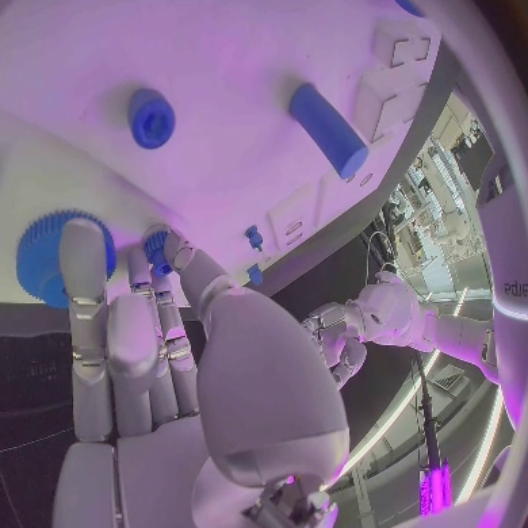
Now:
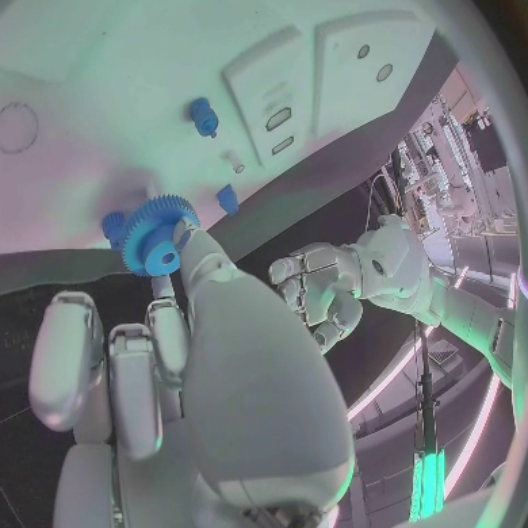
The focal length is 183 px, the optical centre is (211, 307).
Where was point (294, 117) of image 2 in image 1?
[303, 224]
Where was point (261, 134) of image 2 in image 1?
[282, 237]
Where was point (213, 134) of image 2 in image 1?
[258, 247]
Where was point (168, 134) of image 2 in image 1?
[231, 244]
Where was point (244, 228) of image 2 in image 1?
[260, 288]
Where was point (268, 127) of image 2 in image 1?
[287, 233]
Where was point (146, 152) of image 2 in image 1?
[216, 254]
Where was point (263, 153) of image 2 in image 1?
[281, 245]
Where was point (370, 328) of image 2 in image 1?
[373, 365]
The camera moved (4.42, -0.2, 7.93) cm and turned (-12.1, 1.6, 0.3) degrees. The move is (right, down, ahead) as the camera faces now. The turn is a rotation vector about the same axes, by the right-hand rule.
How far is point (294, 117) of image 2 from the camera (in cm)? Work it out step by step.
Match in image 1: (303, 224)
Lens distortion: too large to triangulate
Depth ~ 11.5 cm
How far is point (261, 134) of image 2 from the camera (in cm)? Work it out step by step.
Match in image 1: (282, 237)
Lens distortion: too large to triangulate
Depth ~ 12.5 cm
